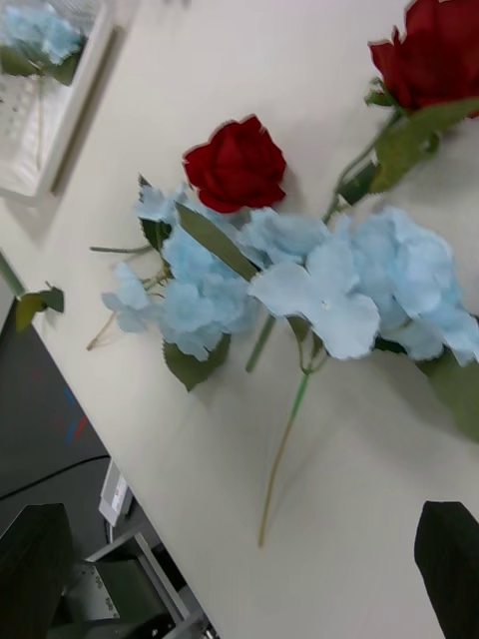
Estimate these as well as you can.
Where along the depth axis is the spot at x=156, y=92, counting from the camera? I need it in centimeters.
=> 54.6 centimetres.
Is distance camera to the spot at x=266, y=383 smaller than 17 centimetres? (Y/N)
=> N.
The spot at x=266, y=383 is how far from the spot at x=156, y=92? I need it in centimeters.
=> 44.4 centimetres.
the spot at x=28, y=151 further from lens than the spot at x=53, y=428
(Y/N)
=> N.
